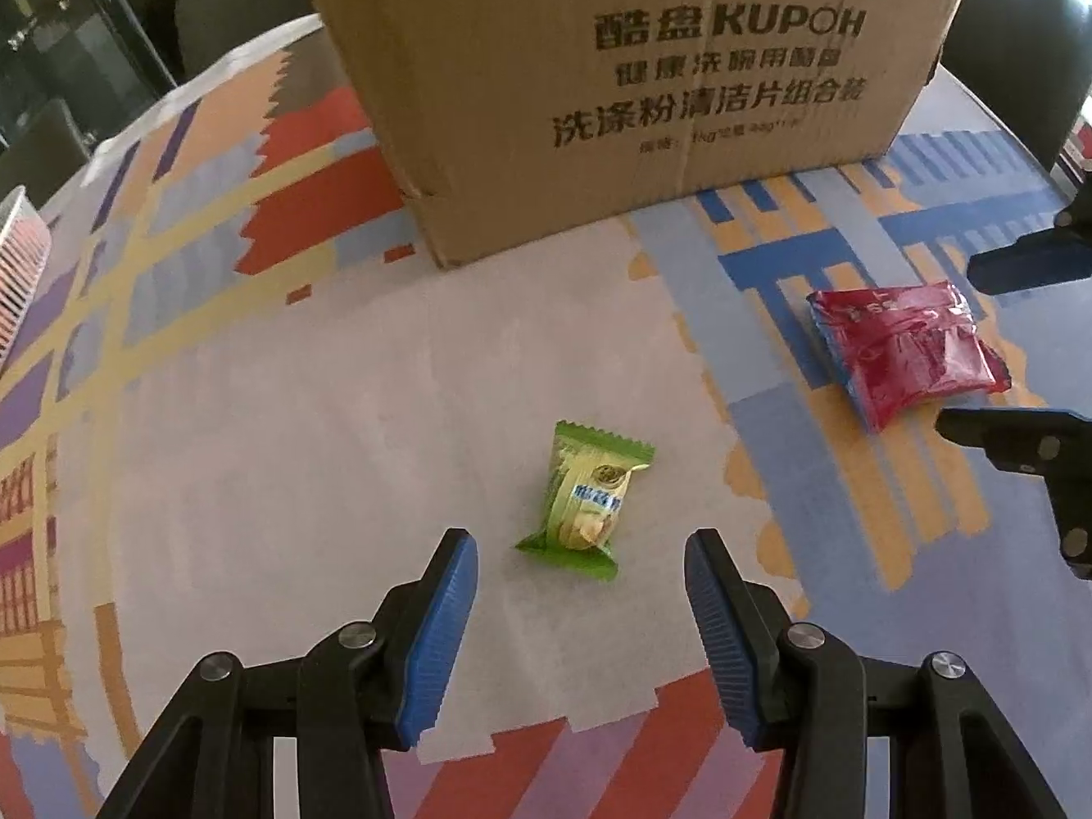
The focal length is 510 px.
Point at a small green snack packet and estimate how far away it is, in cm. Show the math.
Location: (593, 463)
Endpoints: (564, 565), (607, 432)
Size in the image = √((607 − 564)² + (565 − 432)²) = 140 px
Real size ≈ 4.2 cm
Depth = focal length × real size / size in the image = 510 × 4.2 / 140 = 15.3 cm
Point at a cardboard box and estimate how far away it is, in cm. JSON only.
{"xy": [566, 42], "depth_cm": 10.9}
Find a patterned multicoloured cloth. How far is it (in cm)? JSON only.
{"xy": [247, 408], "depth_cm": 17.4}
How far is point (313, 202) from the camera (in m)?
0.214
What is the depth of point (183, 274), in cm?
20.9
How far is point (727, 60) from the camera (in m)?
0.128
